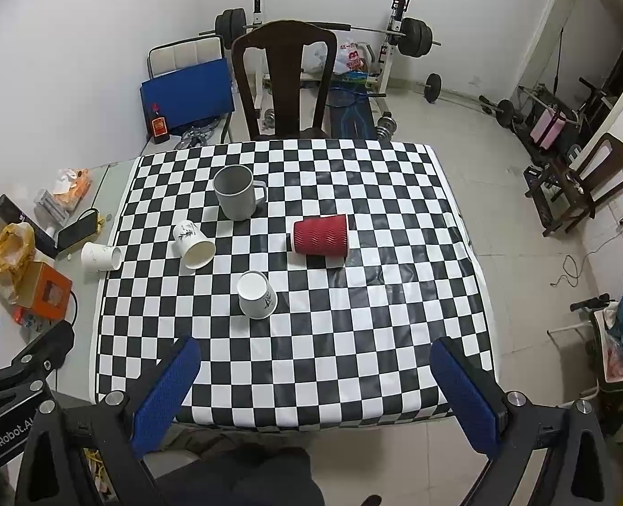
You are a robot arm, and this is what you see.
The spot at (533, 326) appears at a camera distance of 126.2 centimeters.
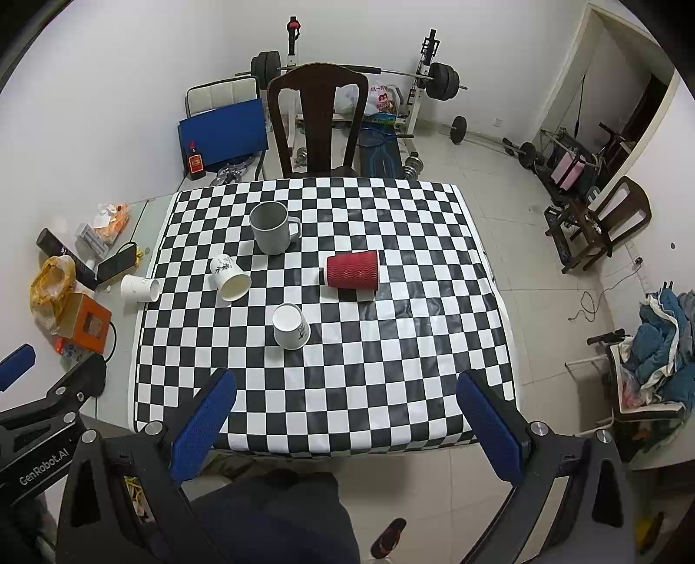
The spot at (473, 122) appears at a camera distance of 212.2 centimeters.
